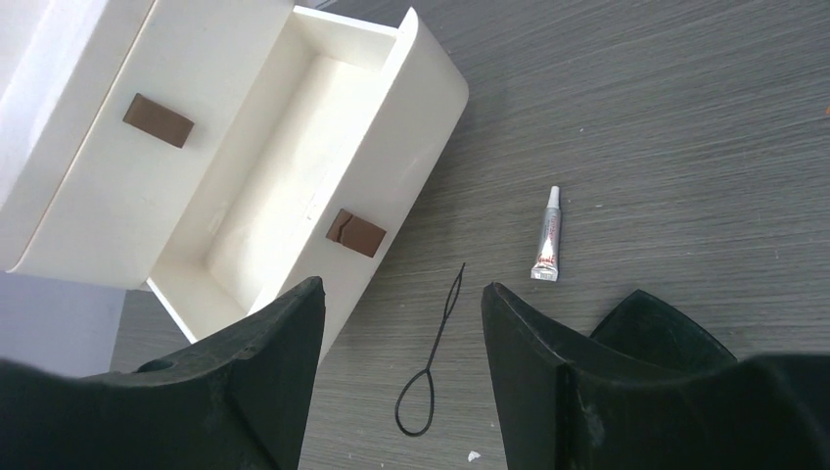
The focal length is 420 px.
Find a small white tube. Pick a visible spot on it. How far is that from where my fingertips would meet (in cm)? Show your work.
Where the fingertips would meet: pixel (401, 291), depth ≈ 14.9 cm
Small white tube: pixel (545, 268), depth ≈ 31.0 cm
Forward = object depth − fingertip depth = 31.0 − 14.9 = 16.1 cm
Right of the fingertips ≈ 10.3 cm
Down from the fingertips ≈ 0.3 cm
Distance = √(forward² + right² + down²) = √(16.1² + 10.3² + 0.3²) = 19.1 cm
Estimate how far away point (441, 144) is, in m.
0.30
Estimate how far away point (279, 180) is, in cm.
37.0
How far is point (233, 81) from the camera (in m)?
0.30
